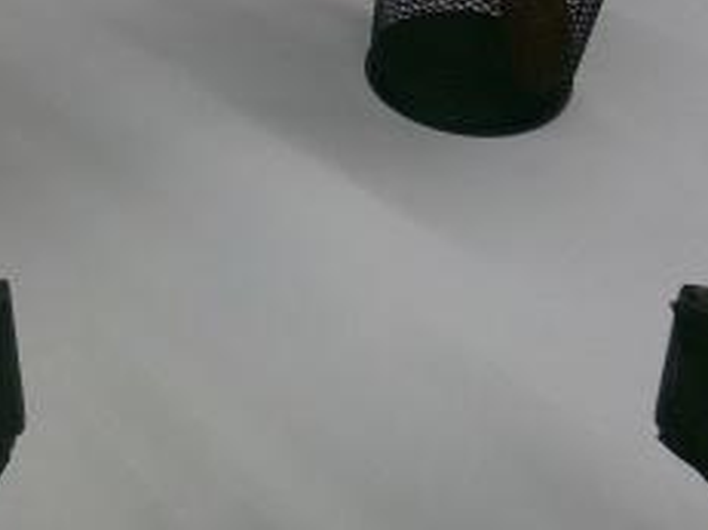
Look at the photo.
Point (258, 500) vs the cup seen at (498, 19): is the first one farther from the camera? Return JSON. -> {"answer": false}
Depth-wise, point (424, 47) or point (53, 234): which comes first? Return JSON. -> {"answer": "point (53, 234)"}
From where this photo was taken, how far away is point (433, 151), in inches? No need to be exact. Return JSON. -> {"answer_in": 10}
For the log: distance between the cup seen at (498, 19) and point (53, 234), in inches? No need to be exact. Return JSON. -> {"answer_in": 6}
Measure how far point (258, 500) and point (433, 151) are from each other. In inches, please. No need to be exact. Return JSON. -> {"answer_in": 6}
